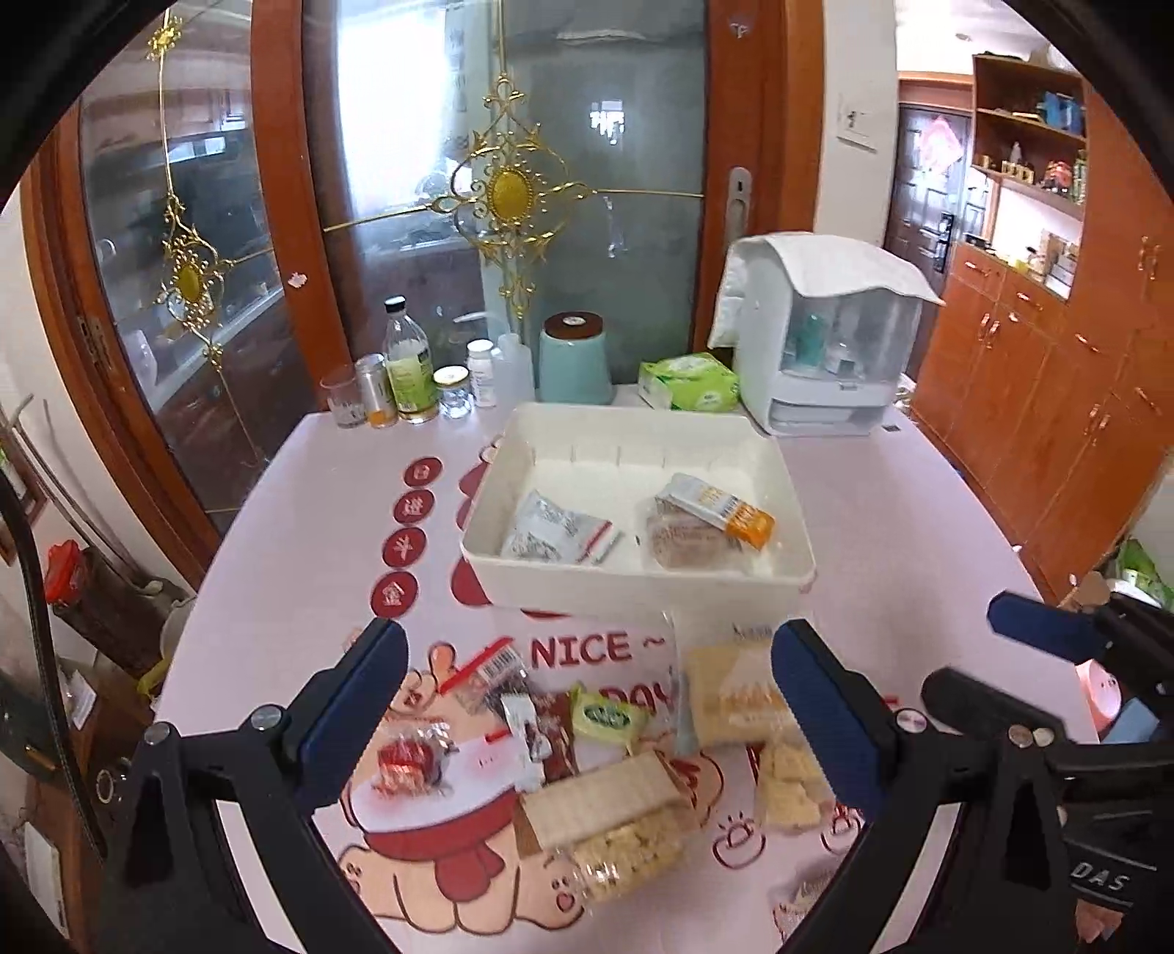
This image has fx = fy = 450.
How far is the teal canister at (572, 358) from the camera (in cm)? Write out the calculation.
Actual span ≈ 9.7 cm
Edges: (539, 358), (606, 358)
Apparent span = 606 - 539 = 67 px
Depth = focal length × actual span / apparent span = 450 × 9.7 / 67 = 65.1 cm
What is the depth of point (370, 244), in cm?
56.7
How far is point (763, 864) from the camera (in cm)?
24.4
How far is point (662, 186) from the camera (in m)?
0.559
